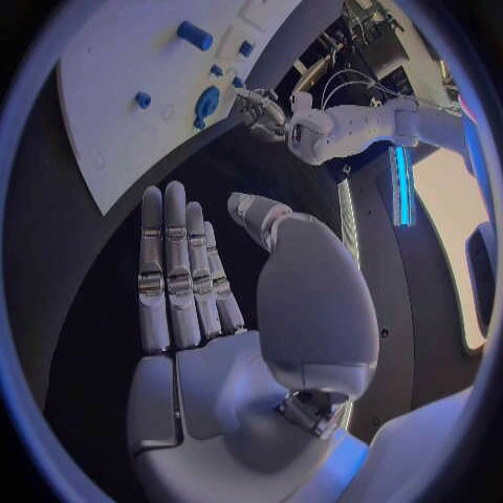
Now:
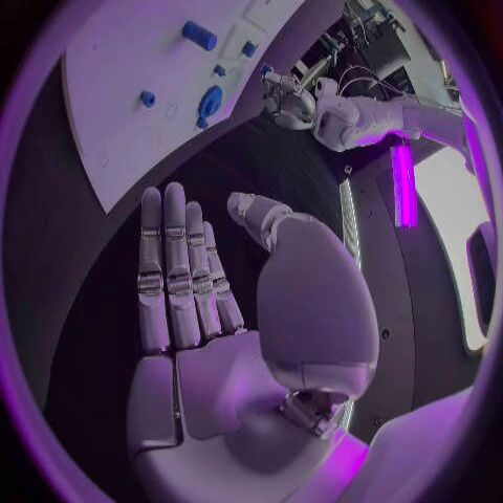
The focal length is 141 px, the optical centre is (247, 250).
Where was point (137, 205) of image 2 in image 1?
[136, 206]
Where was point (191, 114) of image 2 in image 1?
[188, 115]
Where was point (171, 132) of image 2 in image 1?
[168, 133]
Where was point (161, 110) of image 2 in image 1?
[158, 111]
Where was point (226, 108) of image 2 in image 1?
[224, 108]
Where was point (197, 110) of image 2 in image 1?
[194, 111]
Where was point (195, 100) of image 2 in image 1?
[192, 100]
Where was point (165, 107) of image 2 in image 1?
[161, 108]
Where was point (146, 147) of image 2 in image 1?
[143, 148]
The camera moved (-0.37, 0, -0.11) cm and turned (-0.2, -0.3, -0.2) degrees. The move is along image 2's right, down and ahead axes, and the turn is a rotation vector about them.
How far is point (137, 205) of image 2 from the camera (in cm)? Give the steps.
Same point in image 1: (136, 206)
Lens distortion: too large to triangulate
Depth ~ 25.0 cm
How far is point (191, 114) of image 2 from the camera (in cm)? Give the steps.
Same point in image 1: (188, 115)
Lens distortion: too large to triangulate
Depth ~ 20.1 cm
